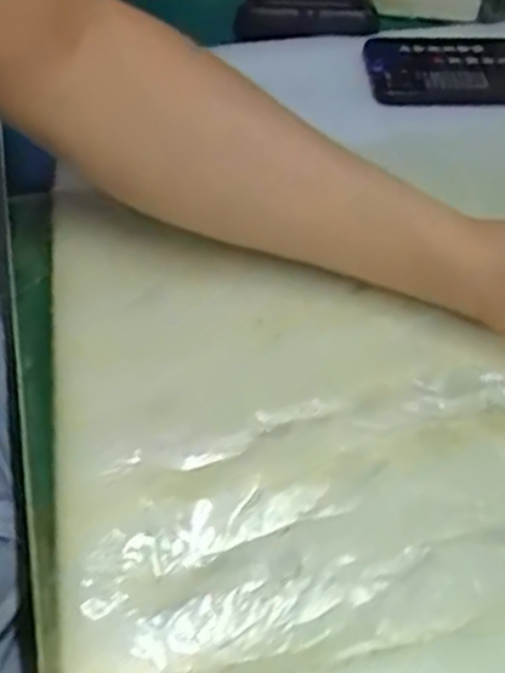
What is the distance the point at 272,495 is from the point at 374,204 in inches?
5.87

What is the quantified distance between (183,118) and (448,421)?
198mm

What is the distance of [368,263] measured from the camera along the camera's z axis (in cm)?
40.7

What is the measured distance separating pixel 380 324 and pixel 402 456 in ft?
0.244

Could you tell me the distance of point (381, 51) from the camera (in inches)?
22.45

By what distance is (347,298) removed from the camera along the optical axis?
413 mm

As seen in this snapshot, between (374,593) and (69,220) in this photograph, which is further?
(69,220)

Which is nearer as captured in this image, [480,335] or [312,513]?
[312,513]

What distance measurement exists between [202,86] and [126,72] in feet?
0.127

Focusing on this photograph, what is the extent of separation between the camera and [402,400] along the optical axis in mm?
382

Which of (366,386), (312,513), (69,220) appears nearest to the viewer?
(312,513)

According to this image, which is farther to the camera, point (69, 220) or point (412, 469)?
point (69, 220)

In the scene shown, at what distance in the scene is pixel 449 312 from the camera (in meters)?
0.402

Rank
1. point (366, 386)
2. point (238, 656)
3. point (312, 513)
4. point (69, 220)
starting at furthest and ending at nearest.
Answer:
point (69, 220)
point (366, 386)
point (312, 513)
point (238, 656)

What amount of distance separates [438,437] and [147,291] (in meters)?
0.171

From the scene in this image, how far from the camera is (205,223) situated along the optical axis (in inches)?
16.59

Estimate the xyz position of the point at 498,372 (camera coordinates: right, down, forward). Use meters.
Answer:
(0.122, 0.018, 0.388)

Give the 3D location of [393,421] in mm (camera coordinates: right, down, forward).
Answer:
(67, 40, 375)

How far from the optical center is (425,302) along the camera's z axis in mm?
407

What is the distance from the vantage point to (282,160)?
39.4 cm

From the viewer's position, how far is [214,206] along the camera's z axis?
414 millimetres

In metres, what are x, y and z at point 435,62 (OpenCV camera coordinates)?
(0.132, -0.198, 0.566)

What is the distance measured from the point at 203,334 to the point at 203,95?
0.391ft
